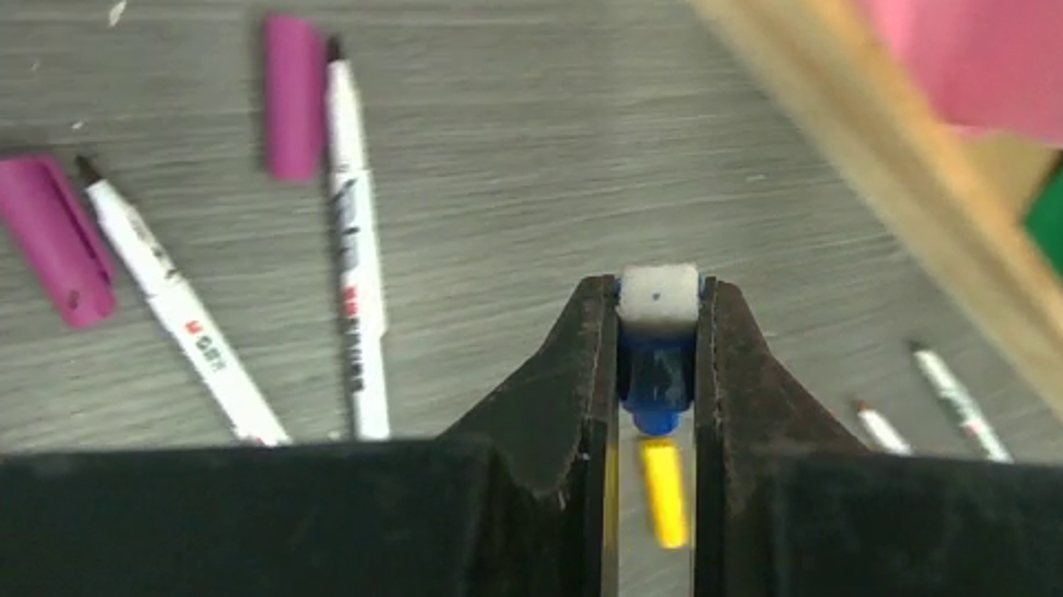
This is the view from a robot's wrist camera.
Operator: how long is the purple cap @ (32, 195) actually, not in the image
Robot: It's 4 centimetres long.
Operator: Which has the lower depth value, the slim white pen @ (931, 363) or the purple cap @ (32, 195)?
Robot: It's the purple cap.
